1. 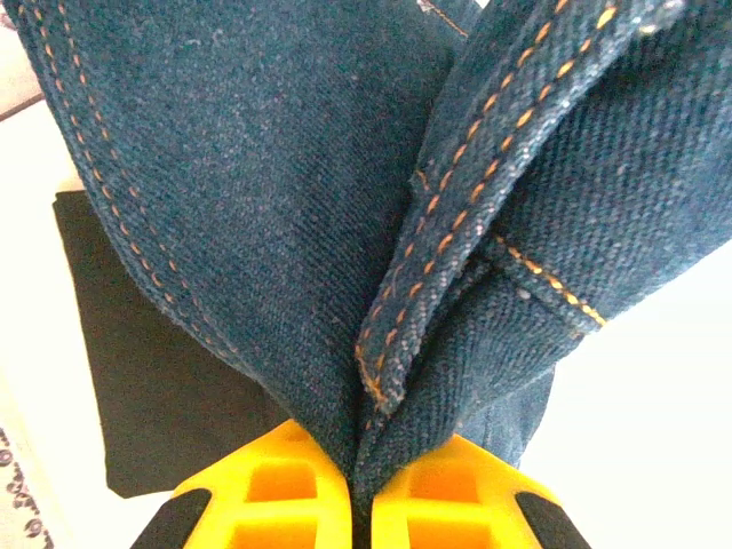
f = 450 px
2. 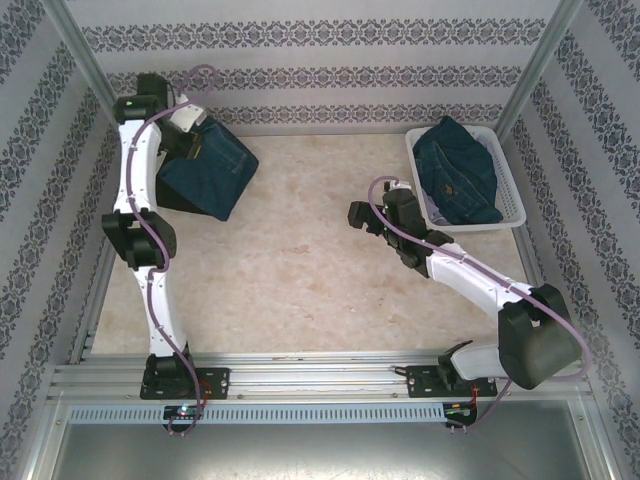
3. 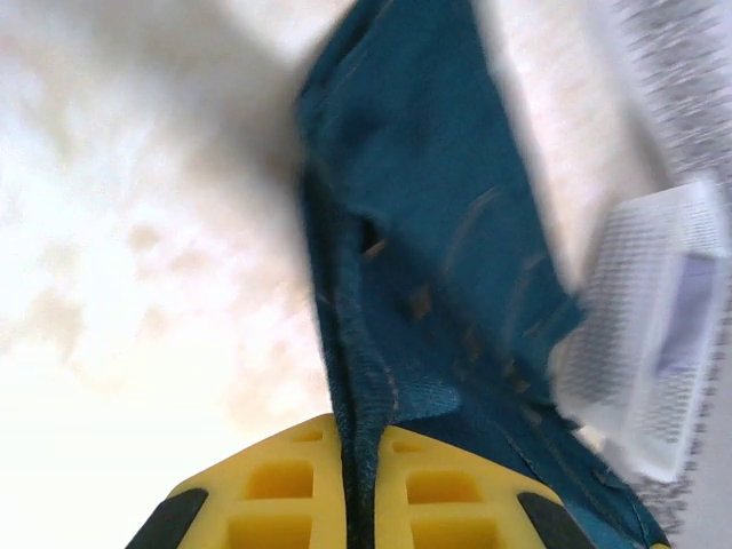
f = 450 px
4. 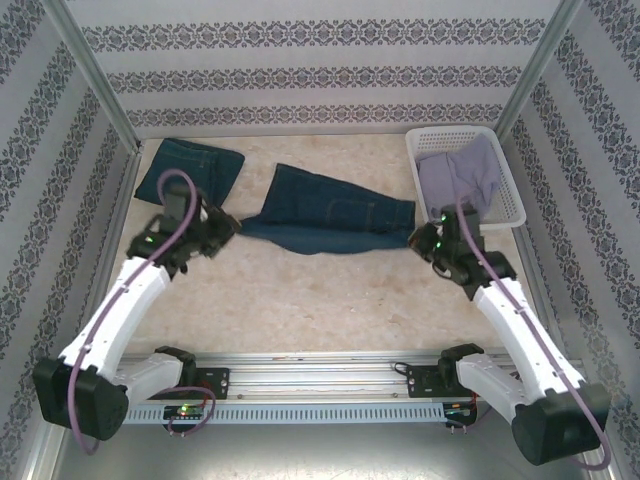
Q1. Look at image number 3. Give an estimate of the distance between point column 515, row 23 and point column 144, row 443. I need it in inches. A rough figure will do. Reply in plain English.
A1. 18in

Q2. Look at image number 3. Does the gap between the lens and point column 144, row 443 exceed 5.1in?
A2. yes

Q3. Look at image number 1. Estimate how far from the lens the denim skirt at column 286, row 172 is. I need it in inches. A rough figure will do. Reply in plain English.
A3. Around 3in.

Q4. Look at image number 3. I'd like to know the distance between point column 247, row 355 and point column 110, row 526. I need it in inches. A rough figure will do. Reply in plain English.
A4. 4in or so.

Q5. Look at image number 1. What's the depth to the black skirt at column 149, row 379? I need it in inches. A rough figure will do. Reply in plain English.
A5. Roughly 12in.

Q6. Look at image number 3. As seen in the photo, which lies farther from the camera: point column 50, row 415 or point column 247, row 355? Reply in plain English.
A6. Point column 247, row 355, it's more distant.

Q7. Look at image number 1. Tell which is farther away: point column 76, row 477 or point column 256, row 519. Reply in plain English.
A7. Farther: point column 76, row 477

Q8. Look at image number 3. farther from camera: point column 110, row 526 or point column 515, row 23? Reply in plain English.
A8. Farther: point column 515, row 23

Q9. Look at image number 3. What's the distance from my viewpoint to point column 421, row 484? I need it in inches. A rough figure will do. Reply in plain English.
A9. Somewhere near 3in.

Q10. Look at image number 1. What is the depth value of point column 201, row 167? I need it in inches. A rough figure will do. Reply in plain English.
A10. I'd estimate 3in.

